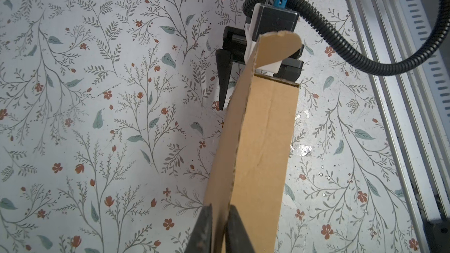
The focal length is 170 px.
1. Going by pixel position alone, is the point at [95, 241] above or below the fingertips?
Below
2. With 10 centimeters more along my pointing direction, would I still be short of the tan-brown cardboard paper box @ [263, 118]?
No
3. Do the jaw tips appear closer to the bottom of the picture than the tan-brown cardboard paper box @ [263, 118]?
Yes
